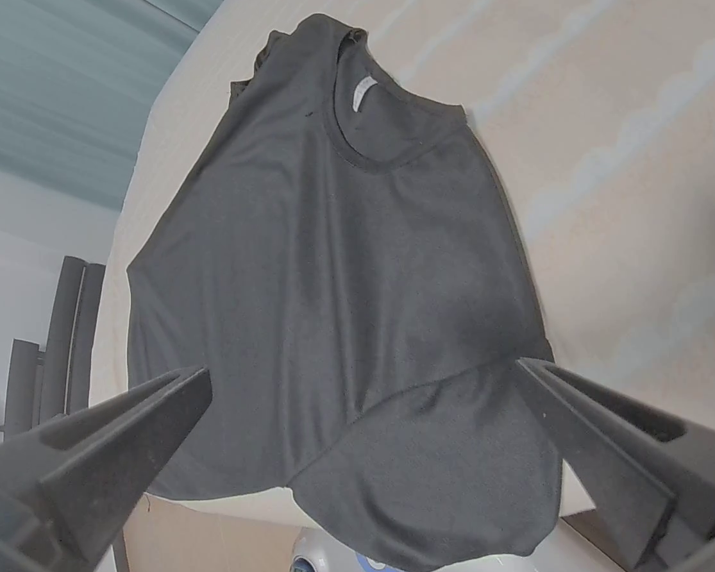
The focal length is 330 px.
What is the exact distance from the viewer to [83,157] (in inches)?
67.11

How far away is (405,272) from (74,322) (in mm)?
2422

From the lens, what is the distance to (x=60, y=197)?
1.921 m

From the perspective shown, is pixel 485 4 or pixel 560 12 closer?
pixel 560 12

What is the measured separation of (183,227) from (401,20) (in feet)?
1.302

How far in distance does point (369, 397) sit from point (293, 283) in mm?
106

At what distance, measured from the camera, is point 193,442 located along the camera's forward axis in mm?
316

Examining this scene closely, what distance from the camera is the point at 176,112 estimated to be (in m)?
0.753

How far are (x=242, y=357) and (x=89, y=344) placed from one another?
86.62 inches

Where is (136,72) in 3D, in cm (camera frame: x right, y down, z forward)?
(-117.5, -104.9, 128.7)

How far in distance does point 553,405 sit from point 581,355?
0.067 meters

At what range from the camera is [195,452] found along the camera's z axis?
311 mm

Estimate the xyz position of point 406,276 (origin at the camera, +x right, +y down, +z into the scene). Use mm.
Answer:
(27, -5, 187)

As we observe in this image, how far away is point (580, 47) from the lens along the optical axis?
0.132 metres

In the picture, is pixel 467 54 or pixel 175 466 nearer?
pixel 467 54

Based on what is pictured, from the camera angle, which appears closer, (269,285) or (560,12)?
(560,12)

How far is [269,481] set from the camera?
9.25 inches

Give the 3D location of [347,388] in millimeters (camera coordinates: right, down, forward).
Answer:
(-6, 60, 198)

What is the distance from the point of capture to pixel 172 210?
498 mm

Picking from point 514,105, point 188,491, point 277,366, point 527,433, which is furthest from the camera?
point 188,491

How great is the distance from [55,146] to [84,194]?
519mm

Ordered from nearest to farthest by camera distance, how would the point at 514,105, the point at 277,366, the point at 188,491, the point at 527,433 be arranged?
1. the point at 527,433
2. the point at 514,105
3. the point at 277,366
4. the point at 188,491

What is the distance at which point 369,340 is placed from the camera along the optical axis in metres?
0.194
